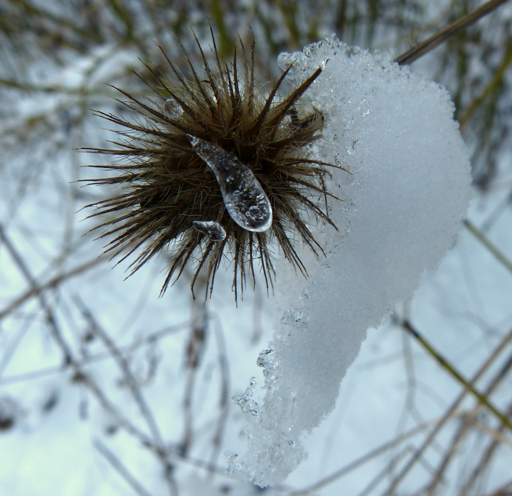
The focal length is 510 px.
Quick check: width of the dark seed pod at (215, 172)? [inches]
1.1 in

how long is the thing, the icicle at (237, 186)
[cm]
1.2 cm

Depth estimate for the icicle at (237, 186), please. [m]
0.050 m

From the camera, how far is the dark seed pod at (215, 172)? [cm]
5.1 cm

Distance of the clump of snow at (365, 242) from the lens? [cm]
5.3 cm

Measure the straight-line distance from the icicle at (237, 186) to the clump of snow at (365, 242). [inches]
0.6 in

